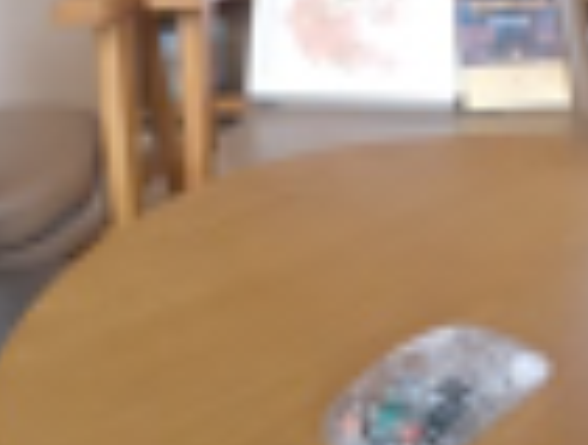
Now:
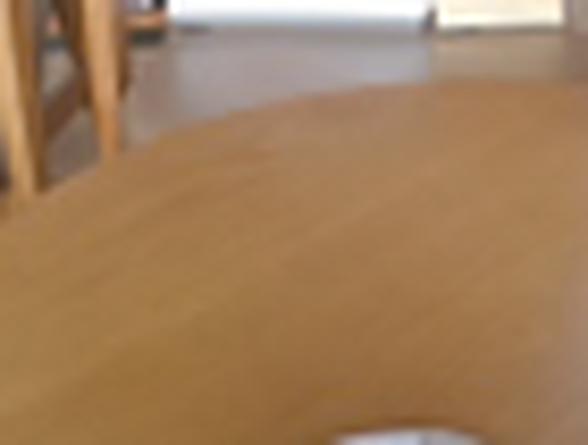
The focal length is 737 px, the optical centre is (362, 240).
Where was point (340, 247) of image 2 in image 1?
[387, 226]
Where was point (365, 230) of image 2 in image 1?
[404, 219]
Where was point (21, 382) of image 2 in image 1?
[183, 288]
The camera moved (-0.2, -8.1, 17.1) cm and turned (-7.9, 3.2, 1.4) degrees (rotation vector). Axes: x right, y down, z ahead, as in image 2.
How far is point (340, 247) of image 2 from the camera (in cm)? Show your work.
Same point in image 1: (387, 226)
Lens distortion: small
Corrected for the turn = (387, 226) rotated by (7.9, -3.2, -1.4) degrees = (344, 123)
Disparity in y = 123 − 247 = -124 px
Pixels from centre = 123 − 240 = -117 px
Depth = (focal length × move down − pixels from centre × move ahead) / disparity = (737 × (-8.1) − (-117) × 17.1) / (-124) = (-5969.7 − (-2000.7)) / (-124) = -3969 / (-124) = 32.0 cm
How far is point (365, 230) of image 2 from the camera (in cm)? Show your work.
Same point in image 1: (404, 219)
Lens distortion: small
Corrected for the turn = (404, 219) rotated by (7.9, -3.2, -1.4) degrees = (361, 116)
Disparity in y = 116 − 230 = -114 px
Pixels from centre = 116 − 240 = -124 px
Depth = (focal length × move down − pixels from centre × move ahead) / disparity = (737 × (-8.1) − (-124) × 17.1) / (-114) = (-5969.7 − (-2120.4)) / (-114) = -3849.3 / (-114) = 33.8 cm
